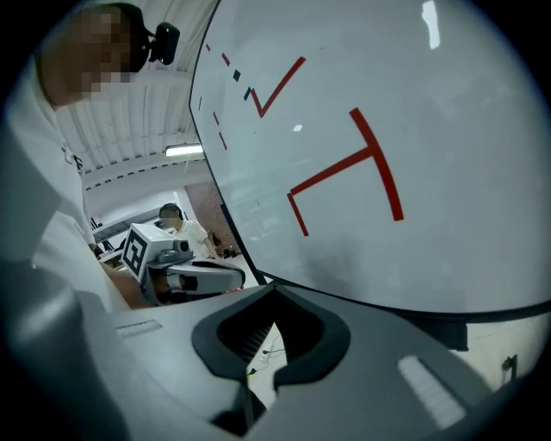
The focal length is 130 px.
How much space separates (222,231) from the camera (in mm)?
4627

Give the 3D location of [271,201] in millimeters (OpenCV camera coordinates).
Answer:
(-8, -37, 262)

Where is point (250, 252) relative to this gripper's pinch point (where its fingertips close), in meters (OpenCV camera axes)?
(-0.088, 0.076, 0.382)

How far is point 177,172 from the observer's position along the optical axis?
7.712 feet

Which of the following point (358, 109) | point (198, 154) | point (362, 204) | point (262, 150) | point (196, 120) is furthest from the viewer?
point (198, 154)

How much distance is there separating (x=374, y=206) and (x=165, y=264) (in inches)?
10.60

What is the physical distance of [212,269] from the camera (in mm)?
163

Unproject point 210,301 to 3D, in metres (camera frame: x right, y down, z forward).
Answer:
(-0.040, 0.051, 0.068)

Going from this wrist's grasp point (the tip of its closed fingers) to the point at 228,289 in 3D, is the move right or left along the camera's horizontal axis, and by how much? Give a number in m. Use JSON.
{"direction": "left", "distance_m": 0.056}

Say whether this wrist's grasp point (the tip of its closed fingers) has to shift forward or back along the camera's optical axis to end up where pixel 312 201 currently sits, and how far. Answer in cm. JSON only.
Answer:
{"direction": "forward", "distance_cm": 7.8}

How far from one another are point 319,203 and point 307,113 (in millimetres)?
121

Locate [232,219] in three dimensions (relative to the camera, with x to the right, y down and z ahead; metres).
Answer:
(-0.176, -0.001, 0.508)

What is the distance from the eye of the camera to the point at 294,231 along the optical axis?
9.61 inches

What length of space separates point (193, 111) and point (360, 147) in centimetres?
72.8

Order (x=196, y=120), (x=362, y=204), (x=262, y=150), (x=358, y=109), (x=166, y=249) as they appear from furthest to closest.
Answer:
(x=196, y=120) → (x=262, y=150) → (x=166, y=249) → (x=362, y=204) → (x=358, y=109)

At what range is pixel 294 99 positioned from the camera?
5.32 inches

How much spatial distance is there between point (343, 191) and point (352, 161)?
36 millimetres

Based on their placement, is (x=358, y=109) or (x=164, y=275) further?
(x=164, y=275)

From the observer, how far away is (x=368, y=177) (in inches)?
4.56

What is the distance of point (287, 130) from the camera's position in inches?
6.55

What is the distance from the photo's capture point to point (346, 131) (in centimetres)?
11.2

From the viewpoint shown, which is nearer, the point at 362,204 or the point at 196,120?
the point at 362,204

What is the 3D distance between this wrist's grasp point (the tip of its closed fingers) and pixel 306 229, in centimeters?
13.0

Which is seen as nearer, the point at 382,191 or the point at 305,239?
the point at 382,191

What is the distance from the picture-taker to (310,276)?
258 millimetres

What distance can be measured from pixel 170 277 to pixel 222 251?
5294 millimetres

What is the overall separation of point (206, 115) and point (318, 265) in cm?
56.9
